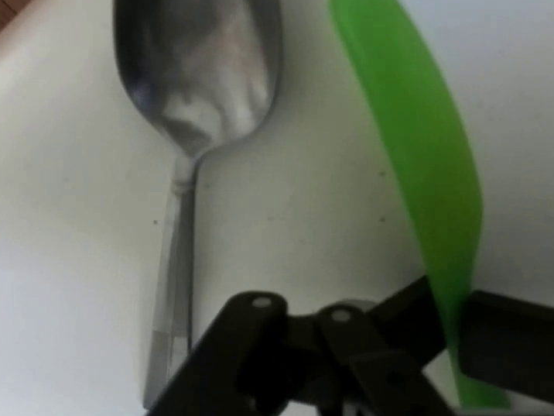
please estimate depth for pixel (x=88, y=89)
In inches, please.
Around 5 in.
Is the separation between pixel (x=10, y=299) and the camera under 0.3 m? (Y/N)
Y.
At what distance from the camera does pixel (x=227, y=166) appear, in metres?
Around 0.14 m.
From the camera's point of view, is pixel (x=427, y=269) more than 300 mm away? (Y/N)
N.
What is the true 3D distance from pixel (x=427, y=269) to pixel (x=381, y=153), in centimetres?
Around 3 cm.
